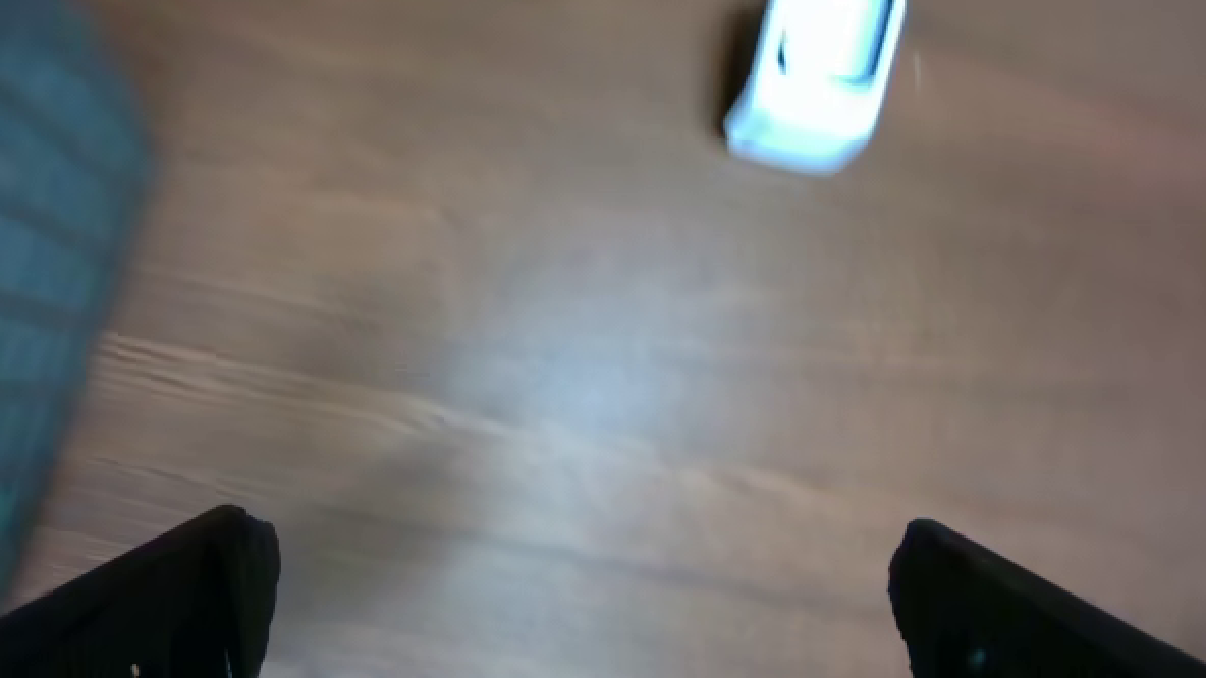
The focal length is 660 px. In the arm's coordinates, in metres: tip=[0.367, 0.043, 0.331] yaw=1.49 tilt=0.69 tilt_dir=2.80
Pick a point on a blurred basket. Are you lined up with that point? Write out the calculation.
Blurred basket: at (15, 273)
Going straight down, the gripper lands at: (460, 471)
Offset right in the image ≈ -0.194 m
Offset up in the image ≈ 0.084 m
Image right, in the arm's axes = (cos(yaw), sin(yaw)) = (cos(1.49), sin(1.49)) = (0.081, 0.997)
Image up, in the arm's axes = (-sin(yaw), cos(yaw)) = (-0.997, 0.081)
Move = offset right * image right + offset up * image up = -0.194 * (0.081, 0.997) + 0.084 * (-0.997, 0.081) = (-0.099, -0.187) m
New position = tip + move = (0.367, 0.043) + (-0.099, -0.187) = (0.268, -0.144) m
Length of the move = sqrt((-0.099)^2 + (-0.187)^2) = 0.212 m
Lined up (within 0.02 m)? 0.212 >= 0.02, so no
